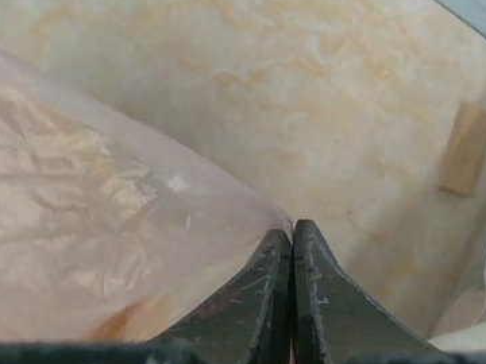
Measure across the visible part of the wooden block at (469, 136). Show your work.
Actual size ≈ 8.3 cm
Edges: (452, 192), (480, 105)
Size in pixels = √((480 - 452)² + (192 - 105)²) = 91 px
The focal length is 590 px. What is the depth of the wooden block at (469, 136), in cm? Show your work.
Distance from the camera = focal length · actual size / size in pixels = 590 · 8.3 / 91 = 53.8 cm
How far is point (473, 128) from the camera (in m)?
0.508
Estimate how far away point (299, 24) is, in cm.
50.8
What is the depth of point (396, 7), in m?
0.524
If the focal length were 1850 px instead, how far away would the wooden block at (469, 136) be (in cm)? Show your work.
Distance from the camera = focal length · actual size / size in pixels = 1850 · 8.3 / 91 = 168.7 cm
